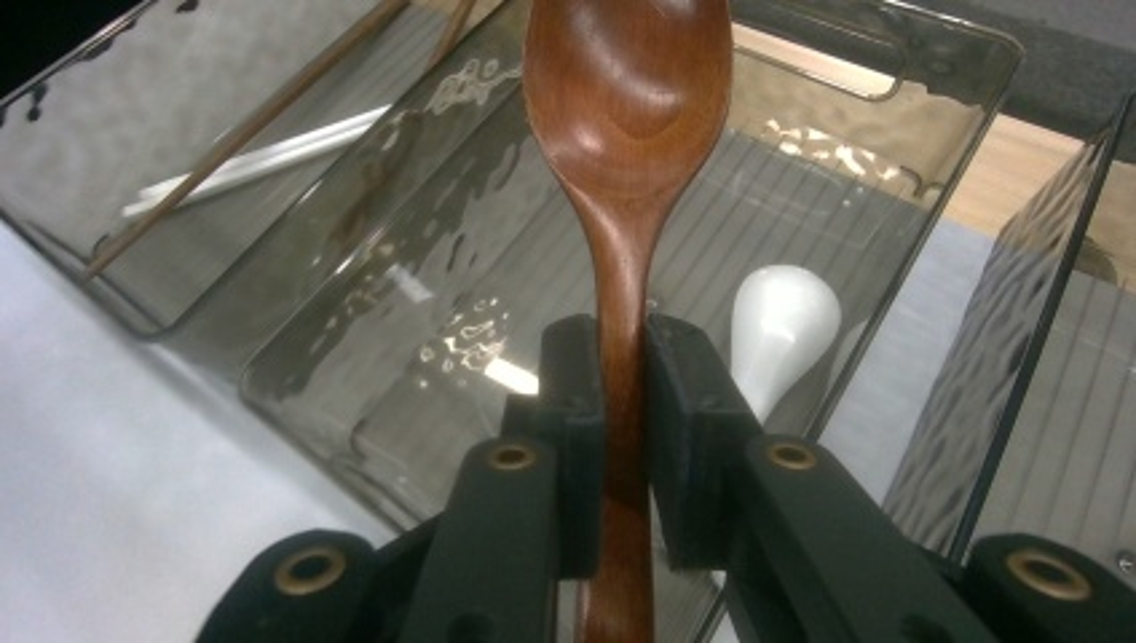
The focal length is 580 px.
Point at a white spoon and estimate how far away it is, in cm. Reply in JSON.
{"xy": [781, 325], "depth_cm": 23.2}
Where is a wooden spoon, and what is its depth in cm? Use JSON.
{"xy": [625, 162], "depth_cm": 8.7}
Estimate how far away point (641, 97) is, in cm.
8.5
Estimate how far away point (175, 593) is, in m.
0.229
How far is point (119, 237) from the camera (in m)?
0.279
